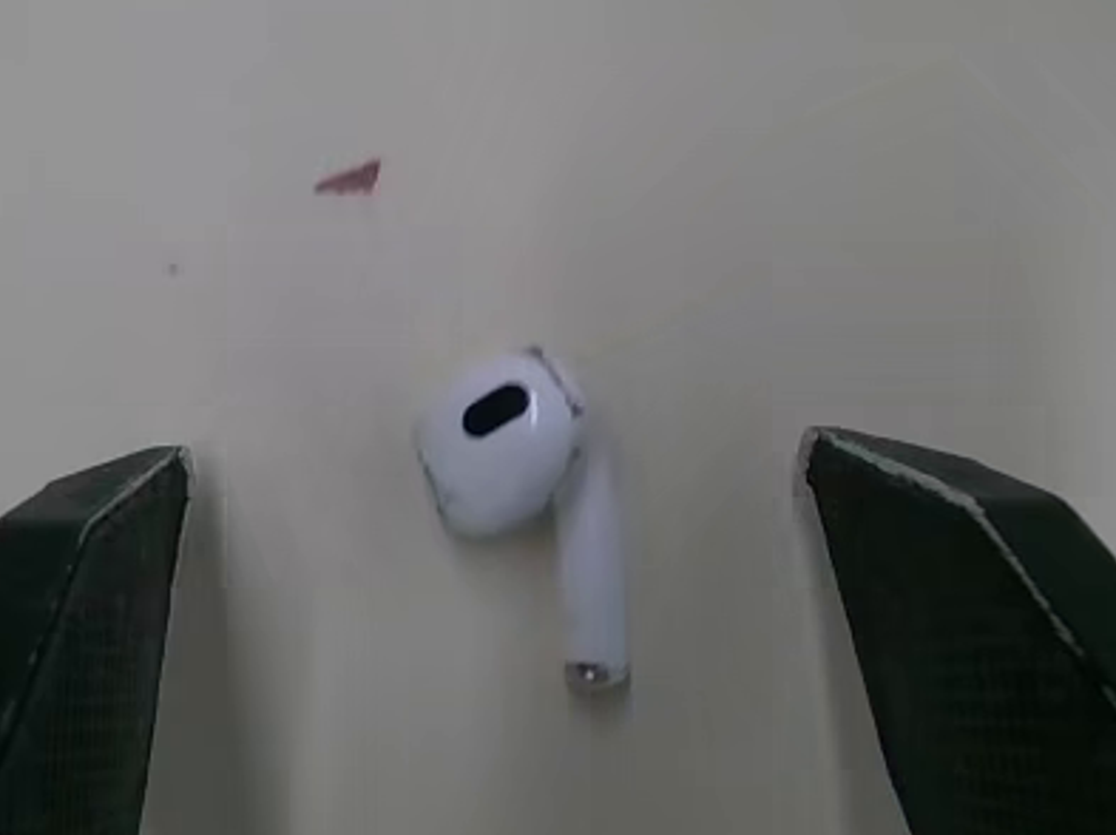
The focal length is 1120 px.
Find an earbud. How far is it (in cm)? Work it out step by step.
Location: (506, 444)
Endpoints: (471, 373), (621, 686)
Size in the image = sqrt((621 - 471)^2 + (686 - 373)^2) = 347 px
Actual size: about 3.1 cm
Depth = focal length * actual size / size in the image = 1120 * 3.1 / 347 = 10.0 cm
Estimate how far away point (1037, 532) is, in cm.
7.1
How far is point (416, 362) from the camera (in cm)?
10.7
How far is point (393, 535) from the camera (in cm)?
10.4
